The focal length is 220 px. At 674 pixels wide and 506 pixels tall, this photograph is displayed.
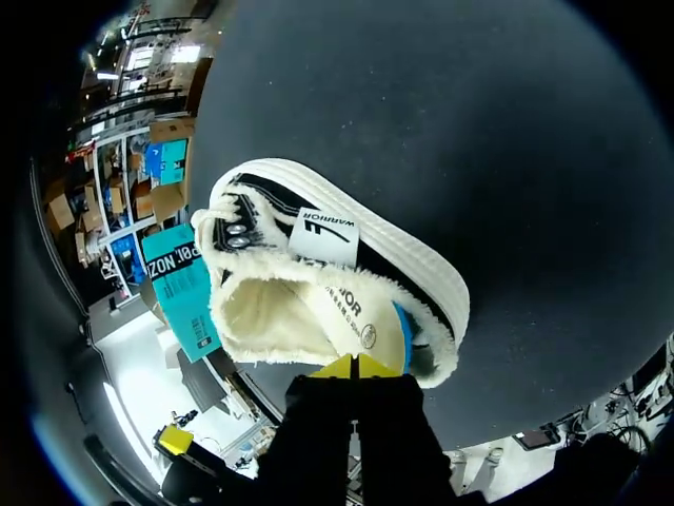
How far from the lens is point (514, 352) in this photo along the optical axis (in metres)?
0.114

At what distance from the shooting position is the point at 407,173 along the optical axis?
0.123 m

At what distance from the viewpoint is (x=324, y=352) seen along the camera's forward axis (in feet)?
0.474

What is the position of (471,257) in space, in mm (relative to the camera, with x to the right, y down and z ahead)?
(71, -6, 117)

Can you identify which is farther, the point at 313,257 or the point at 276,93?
the point at 276,93

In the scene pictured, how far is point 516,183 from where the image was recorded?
86 mm

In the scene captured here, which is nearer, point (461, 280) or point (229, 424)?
point (461, 280)

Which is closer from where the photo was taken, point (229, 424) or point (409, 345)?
point (409, 345)

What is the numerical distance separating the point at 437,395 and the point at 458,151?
0.639ft

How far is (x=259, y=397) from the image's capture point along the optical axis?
1.040 m

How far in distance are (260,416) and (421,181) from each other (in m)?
1.457

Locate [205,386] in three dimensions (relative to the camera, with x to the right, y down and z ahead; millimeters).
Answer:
(-1864, 1506, 2091)

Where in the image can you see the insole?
[354, 315]

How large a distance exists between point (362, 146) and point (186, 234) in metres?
0.497

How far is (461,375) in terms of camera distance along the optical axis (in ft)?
0.481

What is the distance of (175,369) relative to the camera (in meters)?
2.242

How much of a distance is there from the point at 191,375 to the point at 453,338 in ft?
10.686

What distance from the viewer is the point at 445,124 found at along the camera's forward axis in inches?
3.80
